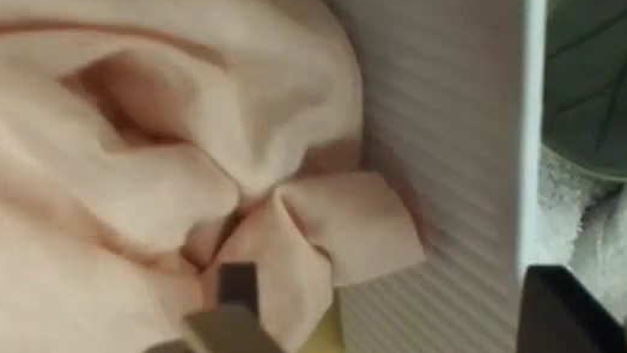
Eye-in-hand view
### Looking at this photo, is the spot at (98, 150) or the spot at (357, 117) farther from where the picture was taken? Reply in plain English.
The spot at (357, 117) is deeper.

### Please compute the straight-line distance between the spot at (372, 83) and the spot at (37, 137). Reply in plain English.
Roughly 83 millimetres in a straight line.

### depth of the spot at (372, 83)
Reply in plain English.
It's roughly 217 millimetres from the lens.

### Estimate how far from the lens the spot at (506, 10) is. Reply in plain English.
Around 164 millimetres.

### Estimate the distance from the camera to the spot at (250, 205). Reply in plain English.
It's roughly 211 millimetres from the lens.

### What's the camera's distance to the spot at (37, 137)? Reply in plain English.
178 millimetres.

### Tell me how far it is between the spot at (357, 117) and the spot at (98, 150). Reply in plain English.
About 68 millimetres apart.

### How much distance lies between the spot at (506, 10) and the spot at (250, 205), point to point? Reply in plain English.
Roughly 78 millimetres in a straight line.

